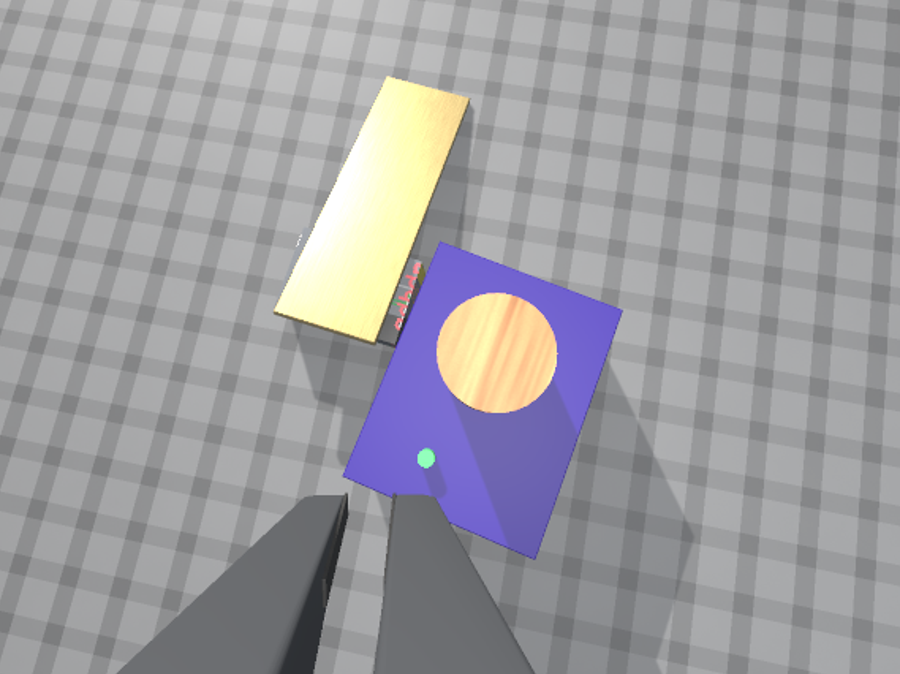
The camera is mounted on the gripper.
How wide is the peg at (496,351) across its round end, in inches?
about 1.8 inches
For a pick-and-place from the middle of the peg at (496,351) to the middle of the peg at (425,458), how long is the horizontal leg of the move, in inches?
about 2.0 inches
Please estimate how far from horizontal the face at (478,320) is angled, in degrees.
about 0 deg
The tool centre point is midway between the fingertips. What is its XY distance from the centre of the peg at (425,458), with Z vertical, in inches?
about 0.1 inches
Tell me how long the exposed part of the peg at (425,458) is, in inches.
about 0.3 inches
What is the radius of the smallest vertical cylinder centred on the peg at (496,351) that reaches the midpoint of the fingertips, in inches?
about 1.9 inches
